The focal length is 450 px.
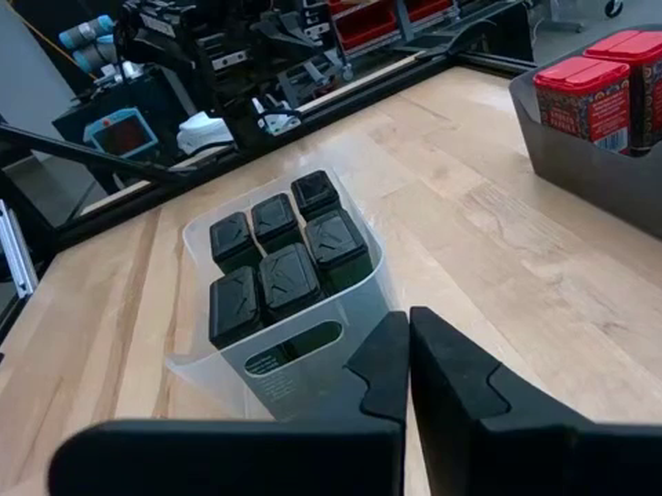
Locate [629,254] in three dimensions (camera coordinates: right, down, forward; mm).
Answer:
(198, 4, 279)

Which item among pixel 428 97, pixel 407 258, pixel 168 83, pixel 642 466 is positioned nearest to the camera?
pixel 642 466

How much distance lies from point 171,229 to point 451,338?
1.973 feet

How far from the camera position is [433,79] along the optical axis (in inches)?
28.52

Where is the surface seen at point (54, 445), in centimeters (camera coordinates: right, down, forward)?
(-21.3, 15.3, 36.1)

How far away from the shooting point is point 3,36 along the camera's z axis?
419.9 centimetres

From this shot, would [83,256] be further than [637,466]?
Yes

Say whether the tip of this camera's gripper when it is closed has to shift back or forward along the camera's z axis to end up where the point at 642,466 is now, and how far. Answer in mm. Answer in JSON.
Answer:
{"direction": "back", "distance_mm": 74}

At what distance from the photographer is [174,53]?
2.289 ft

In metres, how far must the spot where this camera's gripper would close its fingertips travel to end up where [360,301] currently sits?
0.151

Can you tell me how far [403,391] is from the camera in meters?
0.065

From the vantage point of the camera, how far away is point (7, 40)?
4.219 m

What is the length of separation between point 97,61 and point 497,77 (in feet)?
8.686

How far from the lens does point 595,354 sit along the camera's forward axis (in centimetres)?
23.5

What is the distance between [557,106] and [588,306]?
0.166m

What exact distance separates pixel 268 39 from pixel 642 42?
1.251ft

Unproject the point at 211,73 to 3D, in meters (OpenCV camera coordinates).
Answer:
(-0.148, -0.220, 0.574)

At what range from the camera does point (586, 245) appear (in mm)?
301

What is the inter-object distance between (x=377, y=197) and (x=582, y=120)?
0.705ft

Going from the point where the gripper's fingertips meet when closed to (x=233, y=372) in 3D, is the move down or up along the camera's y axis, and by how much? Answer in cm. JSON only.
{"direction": "down", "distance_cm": 5.1}

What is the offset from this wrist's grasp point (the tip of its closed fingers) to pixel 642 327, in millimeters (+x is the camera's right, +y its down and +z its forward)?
(155, 26, 128)

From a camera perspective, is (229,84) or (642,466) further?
(229,84)

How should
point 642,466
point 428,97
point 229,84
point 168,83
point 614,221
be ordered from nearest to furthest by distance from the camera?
1. point 642,466
2. point 614,221
3. point 229,84
4. point 428,97
5. point 168,83

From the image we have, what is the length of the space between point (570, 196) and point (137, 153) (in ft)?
8.994

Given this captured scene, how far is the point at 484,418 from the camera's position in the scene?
5.7 cm

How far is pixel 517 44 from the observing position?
96.04 inches

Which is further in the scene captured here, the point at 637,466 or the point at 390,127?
the point at 390,127
